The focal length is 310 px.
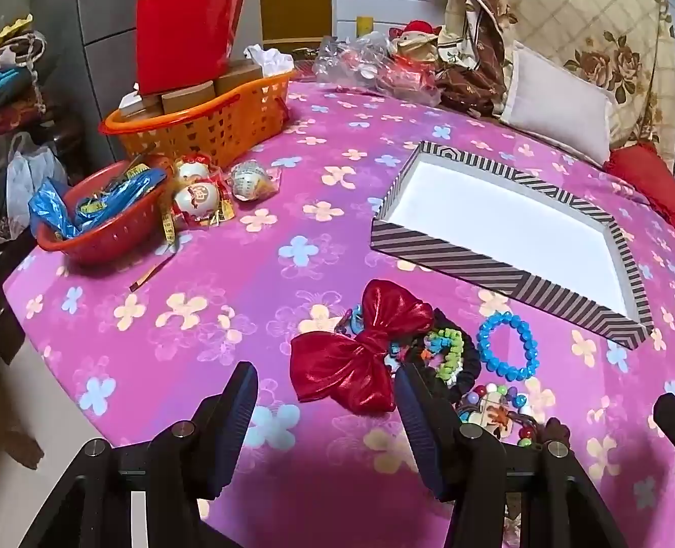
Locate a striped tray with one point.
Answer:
(501,264)

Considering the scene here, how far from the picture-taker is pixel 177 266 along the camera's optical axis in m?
0.284

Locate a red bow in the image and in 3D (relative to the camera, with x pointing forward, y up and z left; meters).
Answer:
(359, 355), at (0.197, -0.053, -0.015)

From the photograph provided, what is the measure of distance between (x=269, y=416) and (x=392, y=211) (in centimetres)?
24.4

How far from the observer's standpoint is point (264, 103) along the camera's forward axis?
1.446 feet

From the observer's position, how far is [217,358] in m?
0.217

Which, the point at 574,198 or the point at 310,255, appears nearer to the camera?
the point at 310,255

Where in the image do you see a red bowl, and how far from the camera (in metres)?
(96, 239), 0.234 metres

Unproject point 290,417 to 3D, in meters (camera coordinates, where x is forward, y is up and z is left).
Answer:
(0.188, -0.094, 0.030)

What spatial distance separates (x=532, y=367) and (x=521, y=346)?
24mm

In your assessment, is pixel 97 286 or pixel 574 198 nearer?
pixel 97 286

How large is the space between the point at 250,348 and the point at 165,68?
1.211 ft

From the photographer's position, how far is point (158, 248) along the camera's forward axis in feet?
0.995

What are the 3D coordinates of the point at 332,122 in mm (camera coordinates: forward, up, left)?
(554, 294, 7)

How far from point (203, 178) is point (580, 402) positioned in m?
0.449

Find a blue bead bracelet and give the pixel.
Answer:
(506, 343)

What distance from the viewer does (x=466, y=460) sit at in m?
0.064

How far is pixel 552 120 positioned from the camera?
2.316 ft

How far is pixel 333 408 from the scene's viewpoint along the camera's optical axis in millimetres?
194

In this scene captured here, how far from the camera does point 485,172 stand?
40.0cm

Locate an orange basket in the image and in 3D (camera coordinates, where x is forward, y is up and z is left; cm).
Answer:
[207, 123], at (34.0, 19.5, 16.1)

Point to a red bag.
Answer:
[182, 32]

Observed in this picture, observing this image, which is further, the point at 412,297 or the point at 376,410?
the point at 412,297
